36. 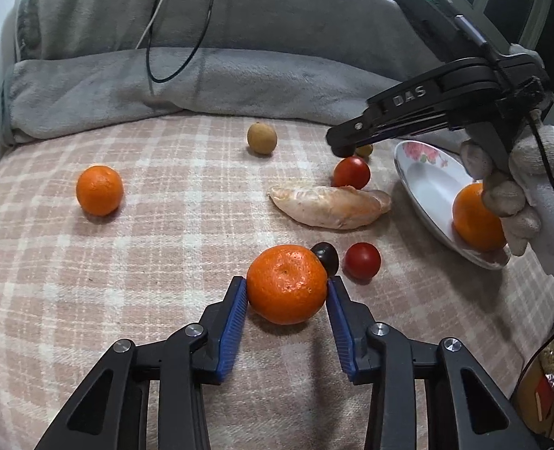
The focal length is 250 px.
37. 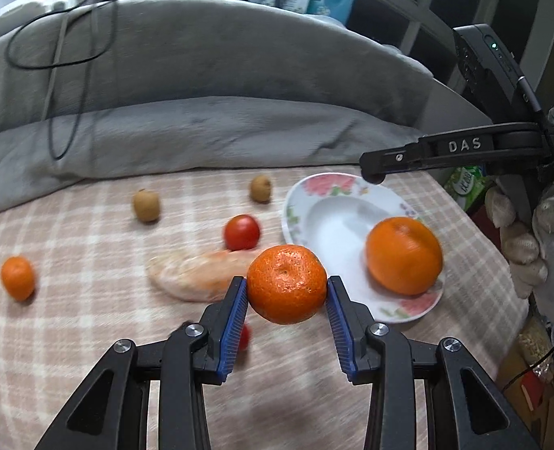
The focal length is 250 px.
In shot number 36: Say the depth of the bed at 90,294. Roughly 0.11m
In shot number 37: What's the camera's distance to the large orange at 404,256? Roughly 0.17m
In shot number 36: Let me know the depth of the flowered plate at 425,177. Roughly 0.25m
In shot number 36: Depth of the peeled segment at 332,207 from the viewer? Roughly 0.16m
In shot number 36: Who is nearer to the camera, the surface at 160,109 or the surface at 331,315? The surface at 331,315
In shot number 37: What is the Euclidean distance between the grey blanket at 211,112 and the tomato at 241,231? Roughly 0.15m
